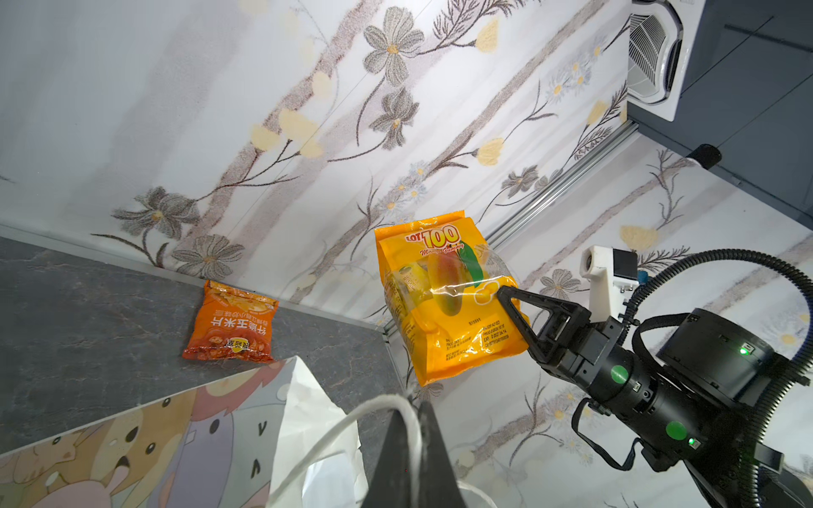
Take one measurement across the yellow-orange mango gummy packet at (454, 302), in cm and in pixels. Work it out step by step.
Actual size: about 18.1 cm
Opposite edges: (426, 219), (476, 366)
Apparent size = sqrt((476 - 426)^2 + (366 - 219)^2) = 155 px
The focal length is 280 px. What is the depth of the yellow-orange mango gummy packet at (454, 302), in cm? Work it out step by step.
Depth = focal length * actual size / apparent size = 280 * 18.1 / 155 = 32.7 cm
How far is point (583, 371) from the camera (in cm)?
25.1
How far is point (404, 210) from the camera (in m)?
0.682
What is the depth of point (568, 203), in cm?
83.4
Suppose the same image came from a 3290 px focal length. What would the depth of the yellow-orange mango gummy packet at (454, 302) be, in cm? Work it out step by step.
Depth = focal length * actual size / apparent size = 3290 * 18.1 / 155 = 384.2 cm
